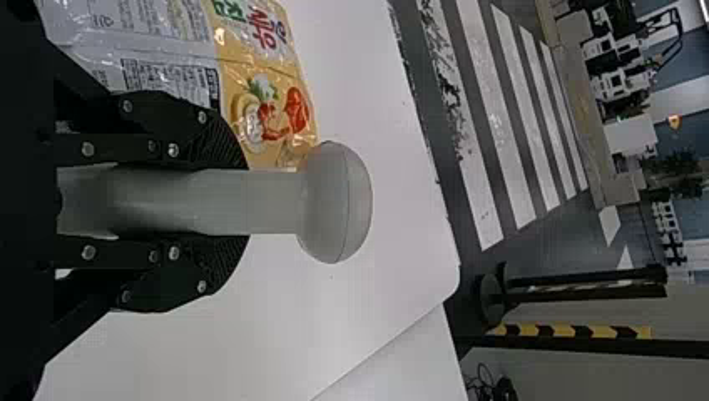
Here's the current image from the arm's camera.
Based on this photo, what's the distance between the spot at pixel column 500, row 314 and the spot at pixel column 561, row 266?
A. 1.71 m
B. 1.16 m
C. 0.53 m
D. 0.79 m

A. 1.71 m

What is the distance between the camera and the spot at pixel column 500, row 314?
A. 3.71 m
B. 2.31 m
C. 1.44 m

B. 2.31 m

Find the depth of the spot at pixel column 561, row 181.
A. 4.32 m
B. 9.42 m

A. 4.32 m

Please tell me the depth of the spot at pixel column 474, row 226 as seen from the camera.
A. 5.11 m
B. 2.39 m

B. 2.39 m

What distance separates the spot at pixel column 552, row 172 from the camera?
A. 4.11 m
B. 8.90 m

A. 4.11 m

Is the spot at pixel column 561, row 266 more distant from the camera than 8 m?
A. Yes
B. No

B. No

